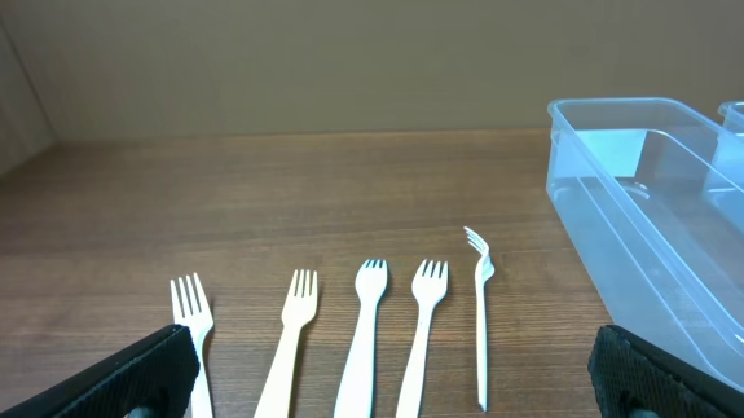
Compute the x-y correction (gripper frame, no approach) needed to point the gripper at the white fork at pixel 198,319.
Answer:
15.3cm to the left, then 15.5cm down
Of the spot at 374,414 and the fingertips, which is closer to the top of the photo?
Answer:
the fingertips
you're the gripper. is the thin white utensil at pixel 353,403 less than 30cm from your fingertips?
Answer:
yes
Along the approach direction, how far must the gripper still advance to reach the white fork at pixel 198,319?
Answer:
17.7cm
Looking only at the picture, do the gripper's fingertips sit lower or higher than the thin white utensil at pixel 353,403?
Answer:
higher
